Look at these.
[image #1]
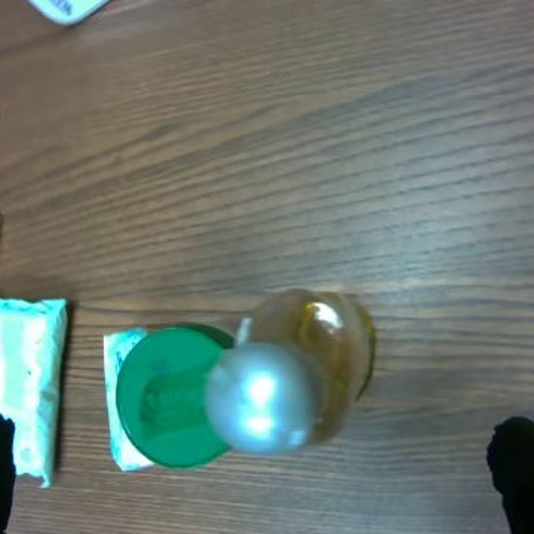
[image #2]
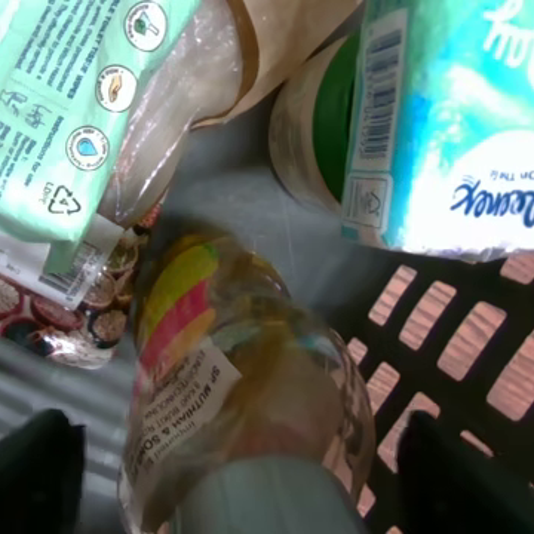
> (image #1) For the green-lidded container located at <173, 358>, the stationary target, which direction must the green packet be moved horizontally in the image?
right
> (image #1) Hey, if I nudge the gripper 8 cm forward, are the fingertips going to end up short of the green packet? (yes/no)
yes
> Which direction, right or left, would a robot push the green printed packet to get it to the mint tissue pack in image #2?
right
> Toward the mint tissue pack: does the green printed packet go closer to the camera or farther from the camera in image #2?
closer
